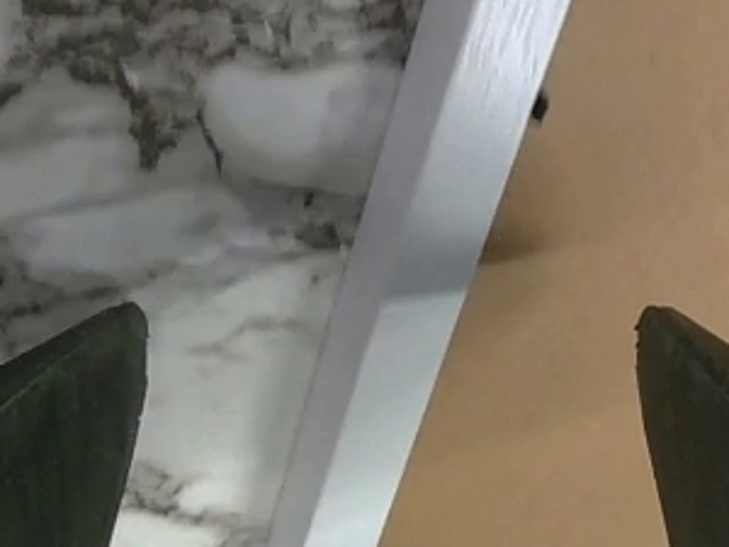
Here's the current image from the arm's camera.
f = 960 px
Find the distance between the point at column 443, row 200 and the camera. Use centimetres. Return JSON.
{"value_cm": 14.6}
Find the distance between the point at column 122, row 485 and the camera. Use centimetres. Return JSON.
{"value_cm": 14.5}
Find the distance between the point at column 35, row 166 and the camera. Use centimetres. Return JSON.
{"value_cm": 13.6}
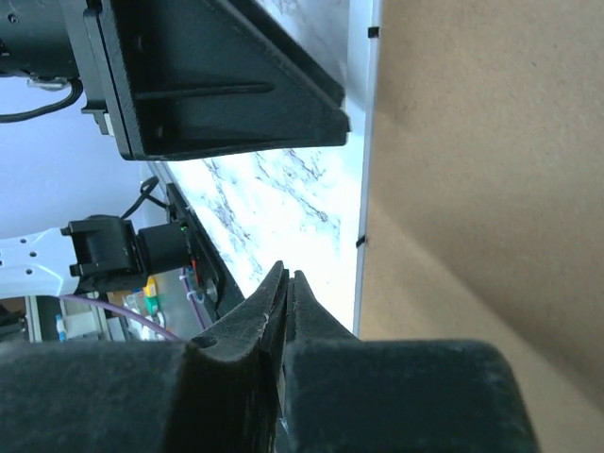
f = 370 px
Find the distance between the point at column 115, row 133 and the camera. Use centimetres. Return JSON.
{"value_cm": 13.0}
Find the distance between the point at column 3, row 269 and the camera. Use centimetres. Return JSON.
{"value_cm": 35.1}
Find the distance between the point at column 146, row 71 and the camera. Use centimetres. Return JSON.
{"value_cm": 13.1}
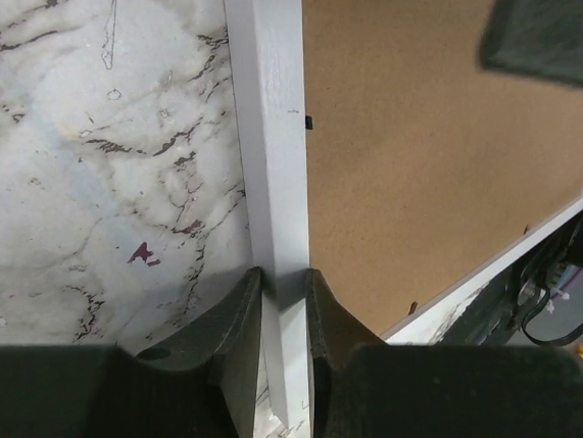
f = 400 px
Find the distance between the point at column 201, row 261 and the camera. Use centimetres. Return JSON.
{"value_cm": 13.6}
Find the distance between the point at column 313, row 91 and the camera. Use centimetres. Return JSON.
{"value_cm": 12.9}
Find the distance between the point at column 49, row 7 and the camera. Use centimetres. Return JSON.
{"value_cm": 8.7}
